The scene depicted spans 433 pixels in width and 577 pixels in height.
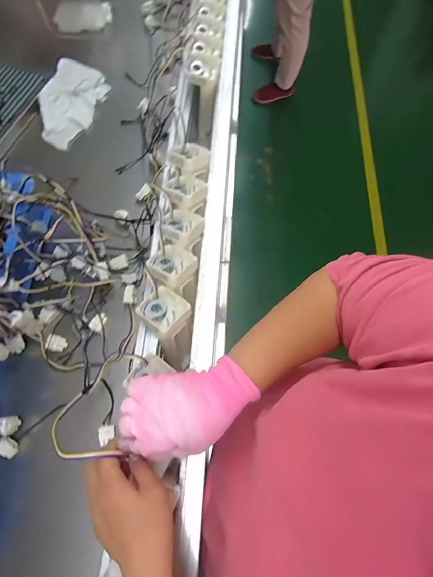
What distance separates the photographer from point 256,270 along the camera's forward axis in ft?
6.70

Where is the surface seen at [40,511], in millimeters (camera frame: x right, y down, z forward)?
(-332, 422, 614)

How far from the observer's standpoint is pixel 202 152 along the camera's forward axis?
522mm

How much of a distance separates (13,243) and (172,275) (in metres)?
0.27

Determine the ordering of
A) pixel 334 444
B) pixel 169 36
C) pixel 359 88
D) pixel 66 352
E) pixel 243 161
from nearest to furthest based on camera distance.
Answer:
pixel 334 444 → pixel 66 352 → pixel 169 36 → pixel 243 161 → pixel 359 88

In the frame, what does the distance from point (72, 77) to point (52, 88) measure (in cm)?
5.5

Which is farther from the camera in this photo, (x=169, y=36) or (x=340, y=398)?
(x=169, y=36)

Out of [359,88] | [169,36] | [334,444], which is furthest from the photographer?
[359,88]

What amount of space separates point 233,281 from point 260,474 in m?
1.73

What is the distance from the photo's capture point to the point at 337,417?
23.6cm

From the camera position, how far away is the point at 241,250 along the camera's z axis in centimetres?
194.1

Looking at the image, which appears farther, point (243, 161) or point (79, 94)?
point (243, 161)

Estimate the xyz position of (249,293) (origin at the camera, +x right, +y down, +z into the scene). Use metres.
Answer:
(0.212, 0.034, 2.080)

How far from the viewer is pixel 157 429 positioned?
0.961ft

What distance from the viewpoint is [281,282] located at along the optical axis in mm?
2129

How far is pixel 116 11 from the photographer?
0.94 meters

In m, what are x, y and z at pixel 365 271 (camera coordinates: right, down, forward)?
(0.143, -0.016, 0.312)

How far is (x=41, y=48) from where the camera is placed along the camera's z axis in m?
0.85

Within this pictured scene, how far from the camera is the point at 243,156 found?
1657 millimetres

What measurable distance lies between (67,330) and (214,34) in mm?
619

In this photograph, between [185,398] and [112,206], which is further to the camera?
[112,206]

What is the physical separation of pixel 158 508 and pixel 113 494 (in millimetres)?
43

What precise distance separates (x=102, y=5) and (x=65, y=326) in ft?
2.73
